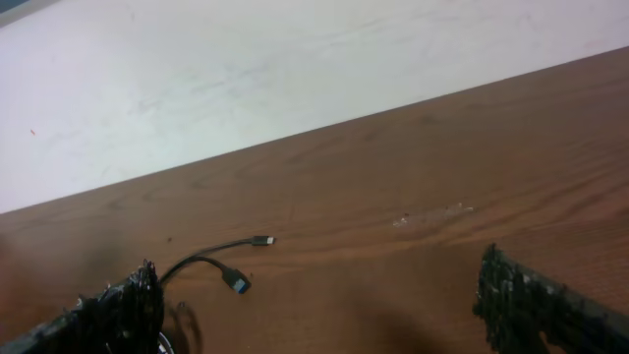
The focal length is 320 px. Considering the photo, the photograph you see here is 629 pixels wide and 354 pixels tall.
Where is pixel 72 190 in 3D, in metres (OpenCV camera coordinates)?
(-0.579, 0.036, 0.764)

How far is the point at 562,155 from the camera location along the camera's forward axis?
347mm

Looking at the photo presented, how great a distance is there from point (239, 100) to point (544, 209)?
0.504 meters

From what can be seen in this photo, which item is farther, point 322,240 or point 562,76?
point 562,76

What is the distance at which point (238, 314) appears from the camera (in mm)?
310

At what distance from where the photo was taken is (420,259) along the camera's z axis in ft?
0.971

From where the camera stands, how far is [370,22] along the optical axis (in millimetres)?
518

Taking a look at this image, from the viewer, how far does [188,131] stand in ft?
2.137

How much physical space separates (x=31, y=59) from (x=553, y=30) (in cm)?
92.6

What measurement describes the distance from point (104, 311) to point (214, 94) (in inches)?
22.86

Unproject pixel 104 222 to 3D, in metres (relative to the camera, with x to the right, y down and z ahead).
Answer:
(-0.381, 0.087, 0.582)

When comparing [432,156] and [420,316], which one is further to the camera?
[432,156]

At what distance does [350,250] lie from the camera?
33.3 cm

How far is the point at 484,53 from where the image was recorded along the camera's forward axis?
52.7 centimetres

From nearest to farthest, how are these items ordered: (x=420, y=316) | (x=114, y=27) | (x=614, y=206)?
(x=420, y=316)
(x=614, y=206)
(x=114, y=27)

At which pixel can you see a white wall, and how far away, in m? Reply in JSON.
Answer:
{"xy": [296, 79], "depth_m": 0.576}

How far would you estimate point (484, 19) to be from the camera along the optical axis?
50.1 centimetres

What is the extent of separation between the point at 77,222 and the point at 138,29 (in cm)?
38.9
